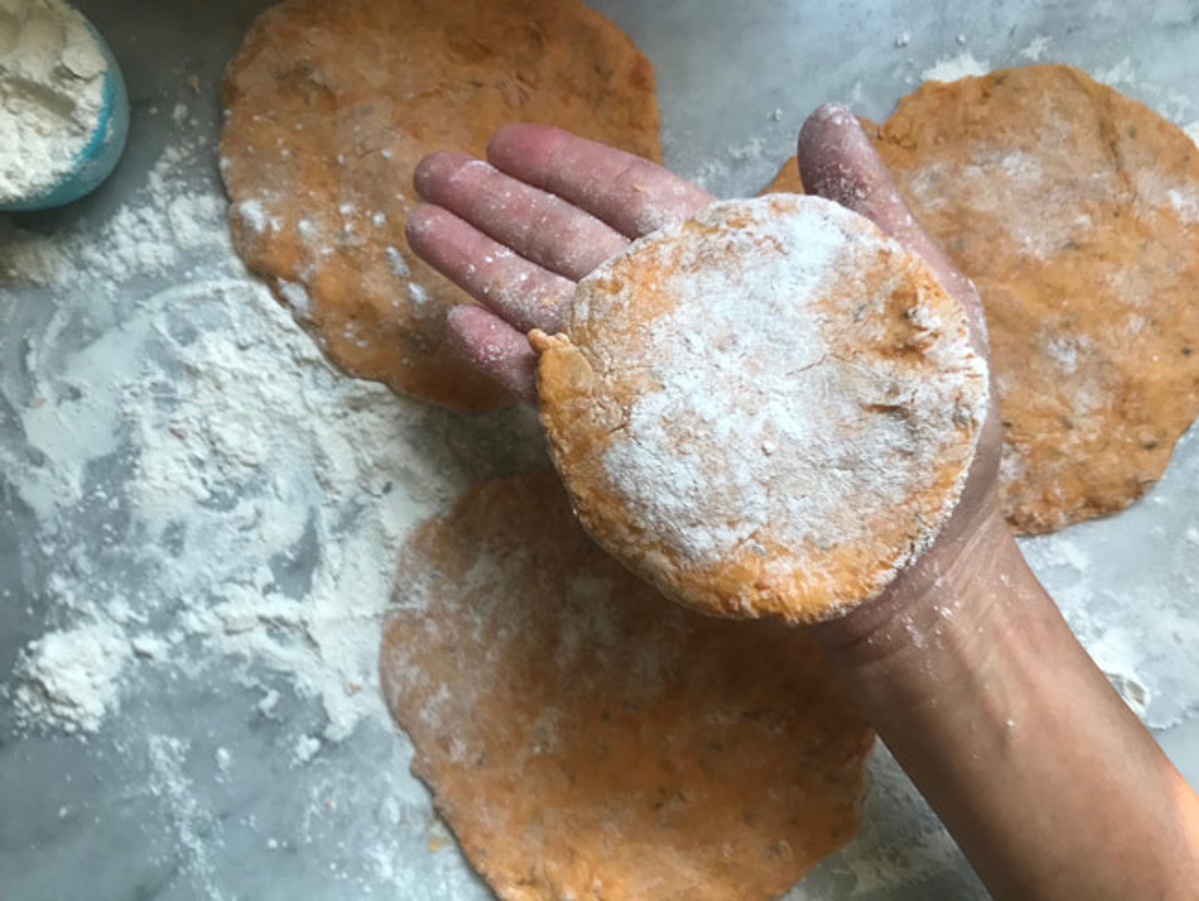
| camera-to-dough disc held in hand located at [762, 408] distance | 13.4 inches. |
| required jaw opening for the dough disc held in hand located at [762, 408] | 4.7 inches. |
